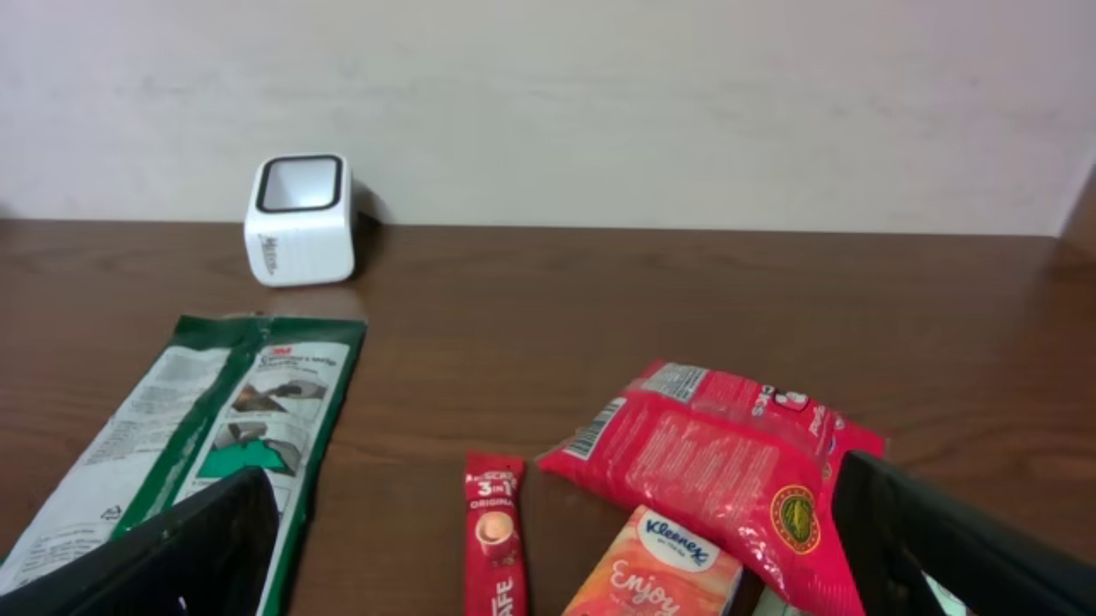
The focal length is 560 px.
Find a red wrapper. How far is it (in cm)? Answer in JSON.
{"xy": [492, 556], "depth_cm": 25.7}
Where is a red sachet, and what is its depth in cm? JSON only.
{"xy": [713, 447], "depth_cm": 27.5}
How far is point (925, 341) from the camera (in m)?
0.43
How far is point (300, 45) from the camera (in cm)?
52.3
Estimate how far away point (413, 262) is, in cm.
53.9
